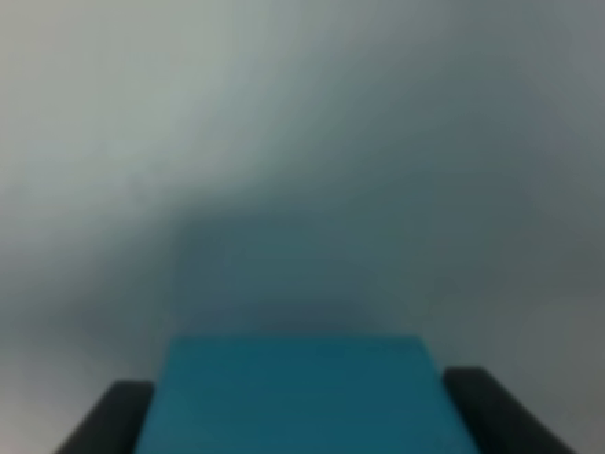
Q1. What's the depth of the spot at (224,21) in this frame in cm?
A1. About 13.2 centimetres

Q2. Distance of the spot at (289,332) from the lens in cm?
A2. About 14.6 centimetres

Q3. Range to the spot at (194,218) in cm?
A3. About 14.2 centimetres

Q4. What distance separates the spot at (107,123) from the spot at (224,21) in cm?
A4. About 2.6 centimetres

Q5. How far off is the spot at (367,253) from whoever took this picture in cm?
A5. About 14.2 centimetres

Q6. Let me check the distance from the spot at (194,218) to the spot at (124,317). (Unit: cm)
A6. About 2.2 centimetres

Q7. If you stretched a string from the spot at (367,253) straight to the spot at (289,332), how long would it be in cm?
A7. About 2.0 centimetres

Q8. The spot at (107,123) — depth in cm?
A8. About 13.9 centimetres

